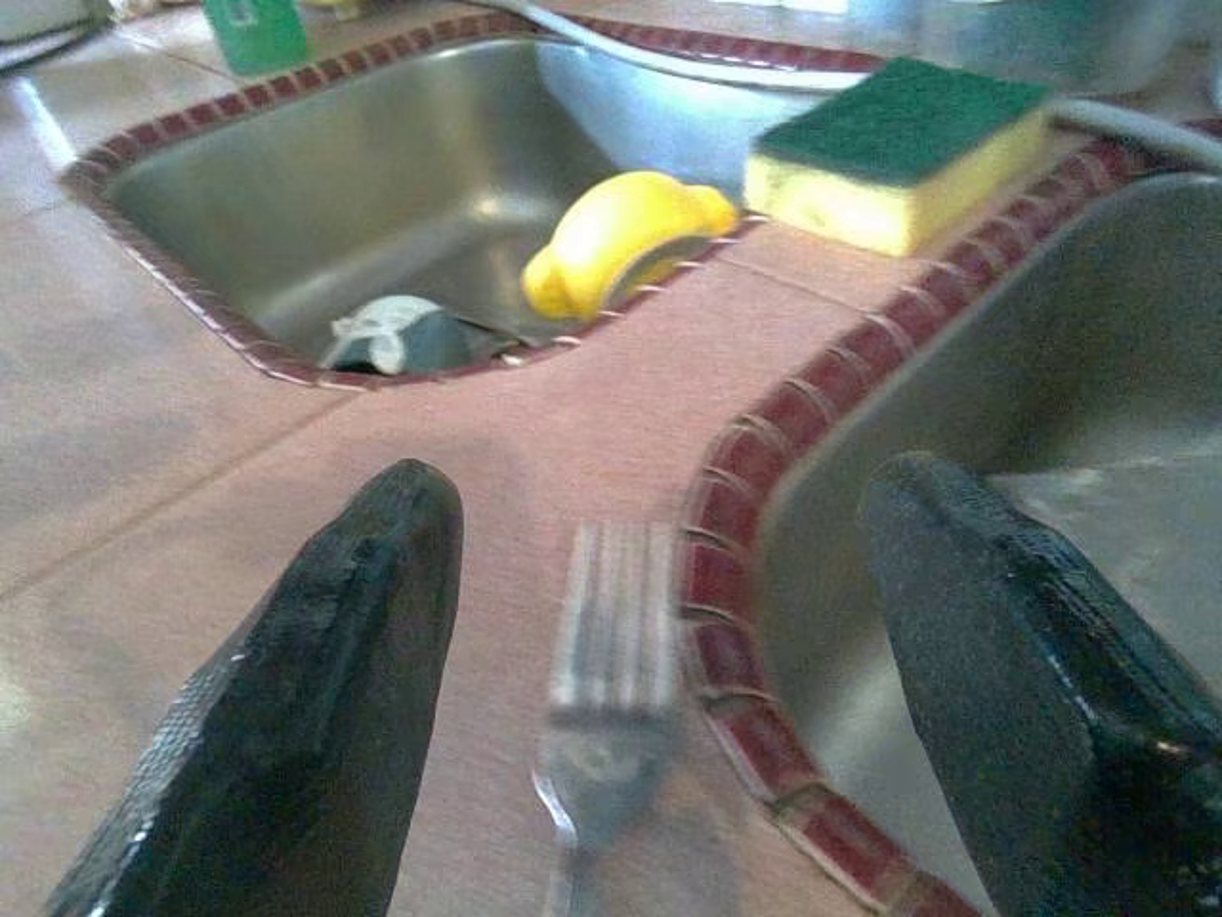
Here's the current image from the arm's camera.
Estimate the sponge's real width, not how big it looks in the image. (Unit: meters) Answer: I'd say 0.098 metres.
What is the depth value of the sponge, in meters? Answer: About 0.248 metres.
